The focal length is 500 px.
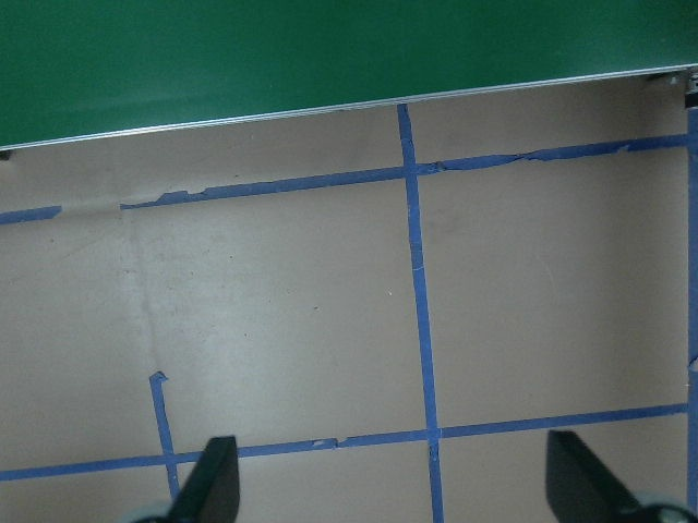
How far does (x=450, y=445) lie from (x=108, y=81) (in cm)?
41.6

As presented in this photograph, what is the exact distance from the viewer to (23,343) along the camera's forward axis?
1.509 ft

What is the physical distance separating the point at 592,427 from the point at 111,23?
51.9 centimetres

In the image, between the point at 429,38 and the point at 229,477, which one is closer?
the point at 229,477

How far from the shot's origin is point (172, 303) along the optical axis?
452mm

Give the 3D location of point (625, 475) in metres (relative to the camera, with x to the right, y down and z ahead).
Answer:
(0.258, 0.204, 0.476)

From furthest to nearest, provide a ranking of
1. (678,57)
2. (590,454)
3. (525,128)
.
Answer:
(525,128)
(678,57)
(590,454)

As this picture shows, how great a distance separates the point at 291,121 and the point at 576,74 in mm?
220

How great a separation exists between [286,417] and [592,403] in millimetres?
284

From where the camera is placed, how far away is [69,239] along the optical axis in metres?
0.44

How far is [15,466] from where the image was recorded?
18.92 inches

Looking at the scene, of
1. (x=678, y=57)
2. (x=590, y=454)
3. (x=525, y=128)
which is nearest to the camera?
(x=590, y=454)

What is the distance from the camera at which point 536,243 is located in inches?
17.36

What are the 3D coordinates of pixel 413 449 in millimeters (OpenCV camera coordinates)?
(57, 177, 474)

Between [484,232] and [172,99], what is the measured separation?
0.27m

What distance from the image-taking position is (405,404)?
0.47m

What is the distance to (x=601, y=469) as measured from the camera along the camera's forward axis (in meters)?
0.12

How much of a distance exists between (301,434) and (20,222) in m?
0.32

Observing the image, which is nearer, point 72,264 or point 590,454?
point 590,454

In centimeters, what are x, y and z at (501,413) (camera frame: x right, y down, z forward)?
(13.7, 14.2, 46.7)

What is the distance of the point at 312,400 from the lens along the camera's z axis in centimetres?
46.6

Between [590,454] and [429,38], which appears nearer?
[590,454]

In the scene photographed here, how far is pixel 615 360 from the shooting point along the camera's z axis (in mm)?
457
